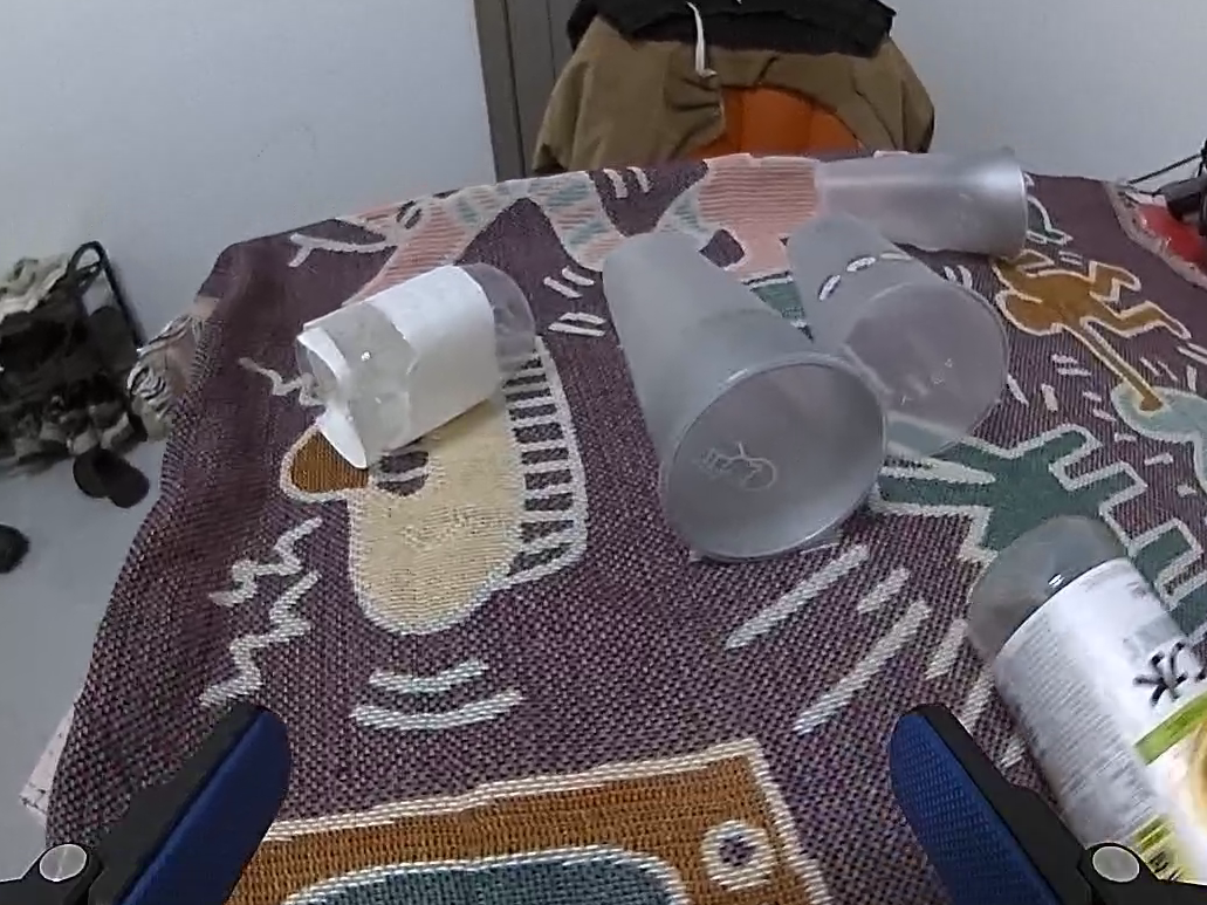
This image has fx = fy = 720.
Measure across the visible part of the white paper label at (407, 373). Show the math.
Real span ~ 6.5 cm
Edge pixels: (370, 298), (435, 428)
Span in the image = sqrt((435 - 370)**2 + (428 - 298)**2) = 145 px
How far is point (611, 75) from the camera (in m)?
0.888
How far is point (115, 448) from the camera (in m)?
1.499
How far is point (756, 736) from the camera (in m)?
0.214
